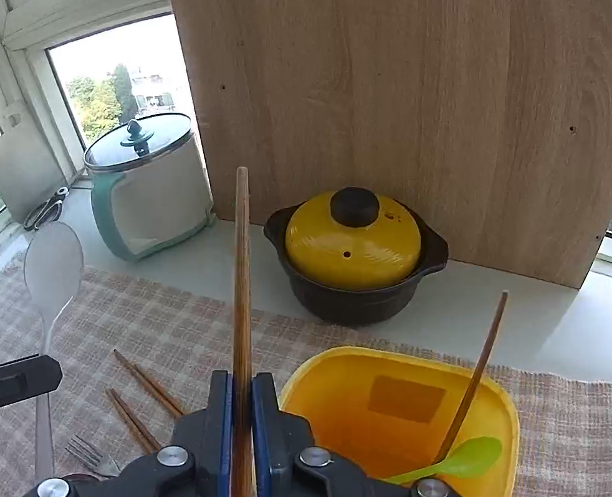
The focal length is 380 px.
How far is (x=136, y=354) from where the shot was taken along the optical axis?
15.52 inches

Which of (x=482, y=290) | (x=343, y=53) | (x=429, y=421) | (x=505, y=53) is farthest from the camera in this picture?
(x=482, y=290)

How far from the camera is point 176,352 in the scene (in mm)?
395

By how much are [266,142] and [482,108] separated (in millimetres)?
266

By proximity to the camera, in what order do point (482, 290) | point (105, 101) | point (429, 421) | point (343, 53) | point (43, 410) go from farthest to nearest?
point (105, 101) → point (482, 290) → point (343, 53) → point (429, 421) → point (43, 410)

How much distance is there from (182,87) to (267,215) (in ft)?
0.858

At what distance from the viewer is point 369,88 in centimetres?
39.3

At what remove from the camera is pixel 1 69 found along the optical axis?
1.692ft

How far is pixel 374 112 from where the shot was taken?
1.339 ft

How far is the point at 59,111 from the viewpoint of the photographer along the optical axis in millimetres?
637

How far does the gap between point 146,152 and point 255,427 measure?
1.440 feet

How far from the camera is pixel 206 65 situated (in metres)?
0.428

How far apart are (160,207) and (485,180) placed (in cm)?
41.3

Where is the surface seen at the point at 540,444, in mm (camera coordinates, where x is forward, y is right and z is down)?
(288, 240, 178)

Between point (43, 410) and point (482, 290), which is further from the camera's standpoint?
point (482, 290)

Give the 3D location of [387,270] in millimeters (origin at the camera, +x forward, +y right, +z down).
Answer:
(364, 79, 20)

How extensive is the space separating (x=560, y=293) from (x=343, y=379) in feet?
1.227

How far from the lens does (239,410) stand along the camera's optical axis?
110mm

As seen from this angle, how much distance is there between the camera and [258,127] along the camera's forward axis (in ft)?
1.522

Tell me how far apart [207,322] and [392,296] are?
210 millimetres

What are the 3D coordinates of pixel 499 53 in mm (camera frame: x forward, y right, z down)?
(319, 205, -197)

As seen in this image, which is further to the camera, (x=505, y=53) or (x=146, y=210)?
(x=146, y=210)

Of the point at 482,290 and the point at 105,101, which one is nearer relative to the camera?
the point at 482,290
